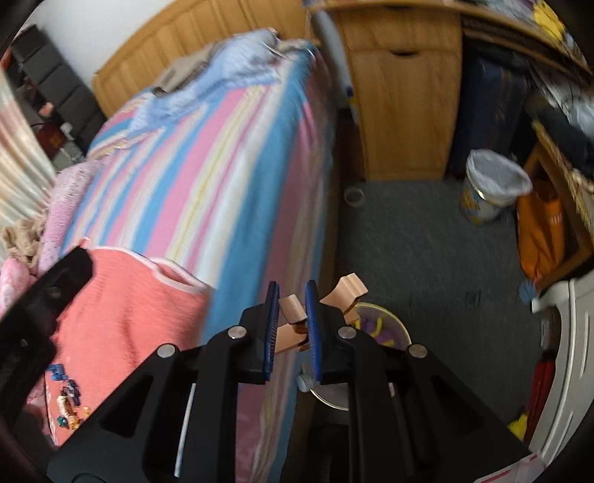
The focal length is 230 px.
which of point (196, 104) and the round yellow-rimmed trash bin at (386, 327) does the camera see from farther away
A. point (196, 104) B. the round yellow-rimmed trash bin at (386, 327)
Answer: A.
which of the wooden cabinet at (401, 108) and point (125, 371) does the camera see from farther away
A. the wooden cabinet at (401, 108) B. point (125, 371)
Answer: A.
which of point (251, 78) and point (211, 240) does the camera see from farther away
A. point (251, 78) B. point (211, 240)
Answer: A.
